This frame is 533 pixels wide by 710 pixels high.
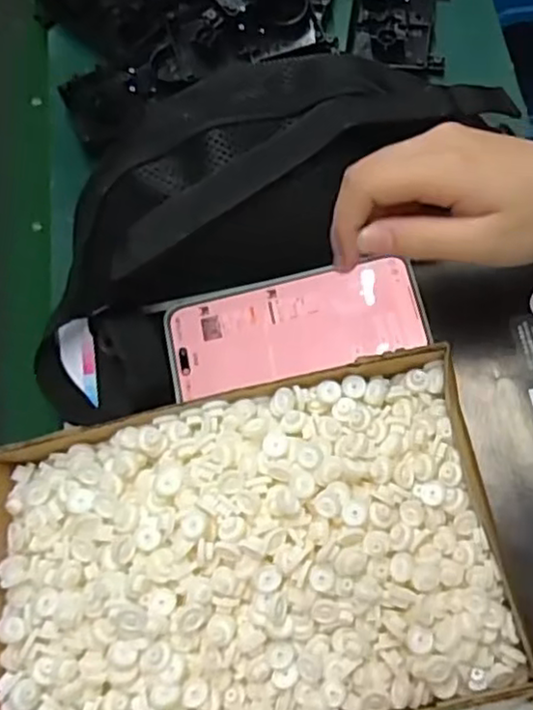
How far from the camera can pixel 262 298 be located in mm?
432

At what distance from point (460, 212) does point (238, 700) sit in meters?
0.265

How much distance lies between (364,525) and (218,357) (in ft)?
0.471

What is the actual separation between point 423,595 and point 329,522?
5.9cm

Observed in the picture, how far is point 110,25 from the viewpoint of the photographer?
19.95 inches

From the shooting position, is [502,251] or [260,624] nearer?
[502,251]

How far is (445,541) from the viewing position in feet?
1.118

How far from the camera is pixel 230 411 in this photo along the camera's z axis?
38.2 cm

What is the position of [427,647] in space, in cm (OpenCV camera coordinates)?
(8.0, 14.1, 32.6)

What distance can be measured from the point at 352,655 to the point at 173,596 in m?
0.094

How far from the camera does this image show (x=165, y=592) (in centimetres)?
35.9

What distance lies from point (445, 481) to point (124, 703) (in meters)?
0.187

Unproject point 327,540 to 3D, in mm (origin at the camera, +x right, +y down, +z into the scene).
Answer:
(34, 94, 349)

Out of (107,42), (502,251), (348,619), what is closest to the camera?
(502,251)

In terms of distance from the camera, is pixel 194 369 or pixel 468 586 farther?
pixel 194 369

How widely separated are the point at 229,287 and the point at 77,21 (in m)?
0.239

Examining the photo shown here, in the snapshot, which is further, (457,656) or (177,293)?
(177,293)

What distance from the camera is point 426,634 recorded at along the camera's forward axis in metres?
0.329

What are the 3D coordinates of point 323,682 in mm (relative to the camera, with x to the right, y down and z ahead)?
(31, 161, 346)

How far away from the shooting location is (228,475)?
1.193 ft

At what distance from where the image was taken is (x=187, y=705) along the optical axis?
0.348 metres

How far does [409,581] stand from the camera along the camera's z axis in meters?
0.337

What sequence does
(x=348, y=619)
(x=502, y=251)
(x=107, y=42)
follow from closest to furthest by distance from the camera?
(x=502, y=251) < (x=348, y=619) < (x=107, y=42)
